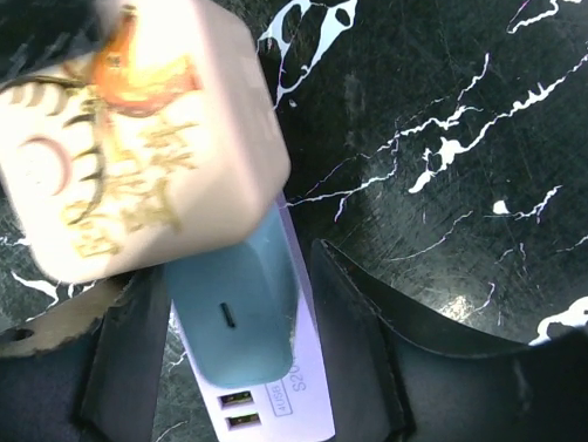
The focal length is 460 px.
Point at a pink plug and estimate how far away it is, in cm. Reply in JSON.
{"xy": [136, 138], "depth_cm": 9.2}
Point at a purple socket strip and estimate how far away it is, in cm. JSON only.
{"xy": [277, 409], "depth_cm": 15.5}
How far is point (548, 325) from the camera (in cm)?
18.7
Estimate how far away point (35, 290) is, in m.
0.21
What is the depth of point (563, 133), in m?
0.17
